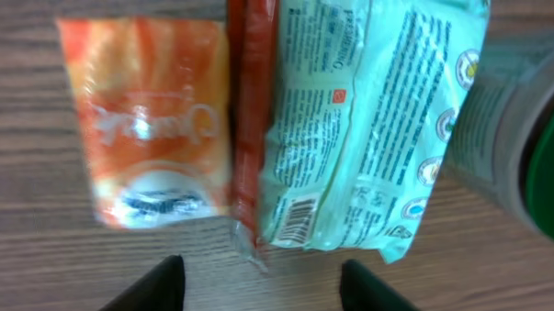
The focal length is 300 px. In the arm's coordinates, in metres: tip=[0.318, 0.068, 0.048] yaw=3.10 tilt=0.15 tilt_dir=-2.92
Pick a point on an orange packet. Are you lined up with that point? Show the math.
Orange packet: pixel (149, 63)
Where the gripper would land: (255, 223)
Gap right in the image ≈ -0.034 m
Gap up in the image ≈ 0.062 m
Image right, in the arm's axes = (cos(yaw), sin(yaw)) = (cos(3.10), sin(3.10)) = (-0.999, 0.042)
Image up, in the arm's axes = (-sin(yaw), cos(yaw)) = (-0.042, -0.999)
Move = gap right * image right + gap up * image up = -0.034 * (-0.999, 0.042) + 0.062 * (-0.042, -0.999) = (0.031, -0.063) m
Goal = tip + move = (0.318, 0.068) + (0.031, -0.063) = (0.349, 0.005) m
Distance to move = sqrt(0.031^2 + (-0.063)^2) = 0.070 m
Lined up (within 0.02 m)? 0.070 >= 0.02, so no
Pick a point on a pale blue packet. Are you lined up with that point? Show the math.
Pale blue packet: pixel (377, 59)
Where the gripper would land: (255, 223)
Gap right in the image ≈ 0.042 m
Gap up in the image ≈ 0.063 m
Image right, in the arm's axes = (cos(yaw), sin(yaw)) = (cos(3.10), sin(3.10)) = (-0.999, 0.042)
Image up, in the arm's axes = (-sin(yaw), cos(yaw)) = (-0.042, -0.999)
Move = gap right * image right + gap up * image up = 0.042 * (-0.999, 0.042) + 0.063 * (-0.042, -0.999) = (-0.045, -0.061) m
Goal = tip + move = (0.318, 0.068) + (-0.045, -0.061) = (0.273, 0.007) m
Distance to move = sqrt((-0.045)^2 + (-0.061)^2) = 0.076 m
Lined up (within 0.02 m)? 0.076 >= 0.02, so no
